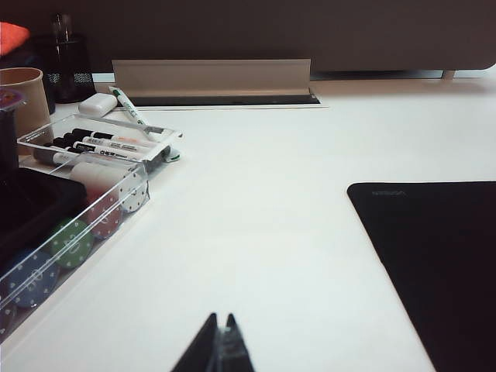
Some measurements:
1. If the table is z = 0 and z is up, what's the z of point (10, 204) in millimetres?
About 59mm.
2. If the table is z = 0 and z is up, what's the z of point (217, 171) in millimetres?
About 0mm.
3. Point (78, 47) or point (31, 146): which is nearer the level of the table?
Point (31, 146).
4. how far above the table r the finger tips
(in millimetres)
About 133mm.
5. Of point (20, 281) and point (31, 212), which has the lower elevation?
Point (20, 281).
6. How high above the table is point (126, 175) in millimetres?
About 41mm.
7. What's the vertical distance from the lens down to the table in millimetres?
About 217mm.
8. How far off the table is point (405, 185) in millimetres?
About 0mm.
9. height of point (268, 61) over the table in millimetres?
About 54mm.
